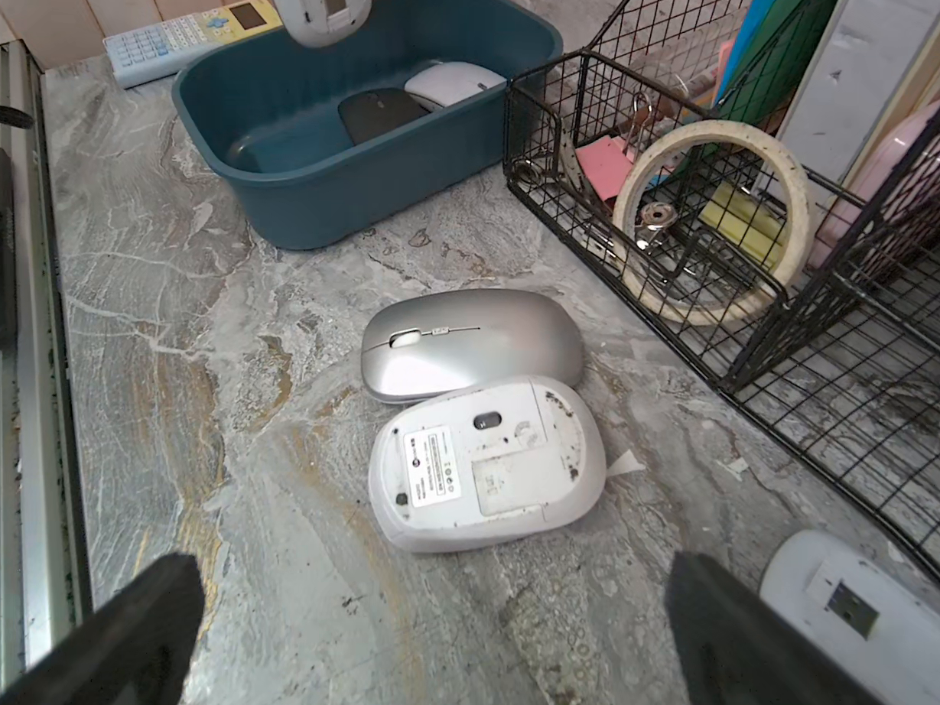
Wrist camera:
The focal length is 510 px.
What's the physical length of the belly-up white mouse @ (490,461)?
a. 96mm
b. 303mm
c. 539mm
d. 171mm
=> a. 96mm
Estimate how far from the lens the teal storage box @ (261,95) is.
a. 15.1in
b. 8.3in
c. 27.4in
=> a. 15.1in
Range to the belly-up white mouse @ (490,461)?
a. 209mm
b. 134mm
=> a. 209mm
